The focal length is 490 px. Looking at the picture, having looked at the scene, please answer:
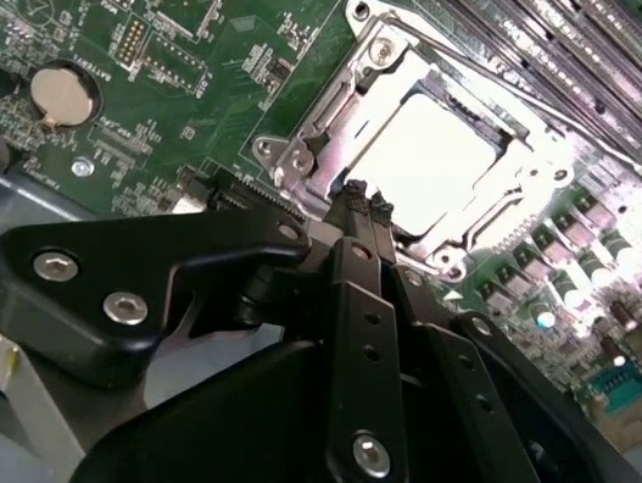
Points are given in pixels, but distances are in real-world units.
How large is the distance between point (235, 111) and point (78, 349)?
119 millimetres

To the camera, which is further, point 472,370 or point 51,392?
point 472,370

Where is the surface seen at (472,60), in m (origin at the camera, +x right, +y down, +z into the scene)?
(0.049, -0.059, 0.157)

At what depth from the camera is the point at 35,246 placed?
7.4 centimetres

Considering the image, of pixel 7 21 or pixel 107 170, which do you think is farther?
pixel 107 170

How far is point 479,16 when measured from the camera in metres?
0.149

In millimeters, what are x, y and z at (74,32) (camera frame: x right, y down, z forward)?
(-80, -68, 156)

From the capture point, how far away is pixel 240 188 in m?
0.179

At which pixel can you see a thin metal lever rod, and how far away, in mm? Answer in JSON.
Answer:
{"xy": [468, 65], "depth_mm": 158}

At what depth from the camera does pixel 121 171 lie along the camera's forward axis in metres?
0.182

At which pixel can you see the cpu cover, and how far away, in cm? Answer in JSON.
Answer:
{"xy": [340, 101], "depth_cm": 16.0}

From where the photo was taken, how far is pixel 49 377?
0.068 metres

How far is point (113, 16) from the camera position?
0.503 ft

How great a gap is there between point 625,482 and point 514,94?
12.2 centimetres

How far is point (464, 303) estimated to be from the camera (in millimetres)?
213

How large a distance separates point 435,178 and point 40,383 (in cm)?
13.9

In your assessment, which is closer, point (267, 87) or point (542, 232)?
point (267, 87)

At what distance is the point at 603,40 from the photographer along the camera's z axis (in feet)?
0.498

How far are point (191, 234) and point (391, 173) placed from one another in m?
0.094
